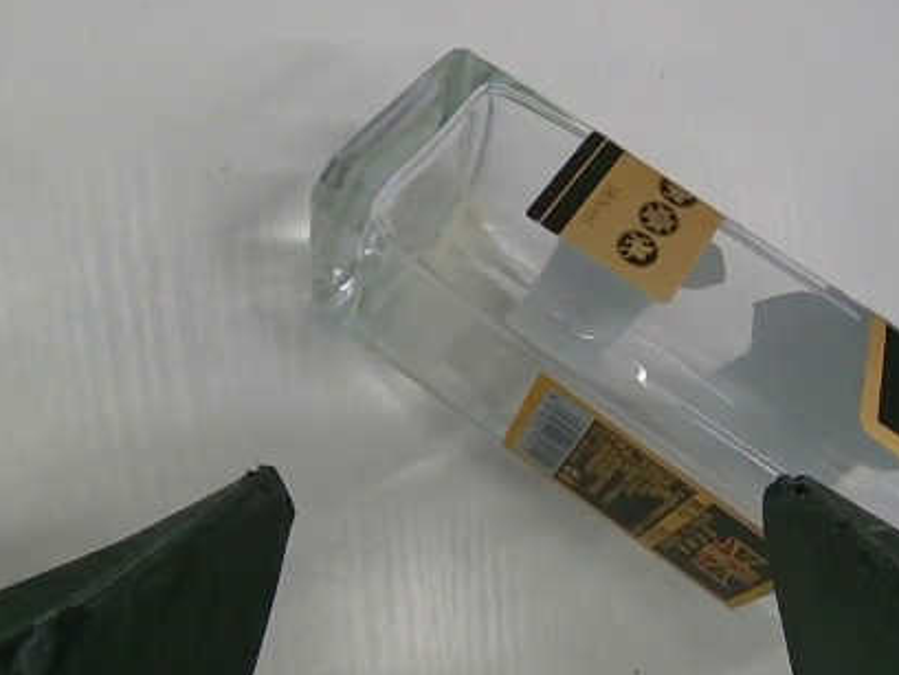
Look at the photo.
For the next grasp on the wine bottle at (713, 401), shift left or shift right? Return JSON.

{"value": "right"}

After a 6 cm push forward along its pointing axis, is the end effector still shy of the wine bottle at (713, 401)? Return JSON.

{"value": false}

